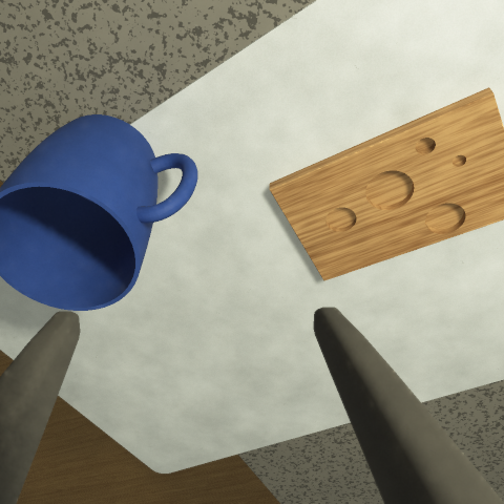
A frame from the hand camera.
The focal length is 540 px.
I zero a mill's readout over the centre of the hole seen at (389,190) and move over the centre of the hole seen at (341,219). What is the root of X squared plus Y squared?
Approx. 4cm.
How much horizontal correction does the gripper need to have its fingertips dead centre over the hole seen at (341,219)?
Approx. 14cm.
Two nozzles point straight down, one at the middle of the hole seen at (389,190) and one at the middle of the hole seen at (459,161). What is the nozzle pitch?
Approx. 5cm.
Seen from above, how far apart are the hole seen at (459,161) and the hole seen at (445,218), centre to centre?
Approx. 5cm.
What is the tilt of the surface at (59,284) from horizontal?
Approx. 89 degrees.
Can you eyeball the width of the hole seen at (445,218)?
Approx. 3cm.
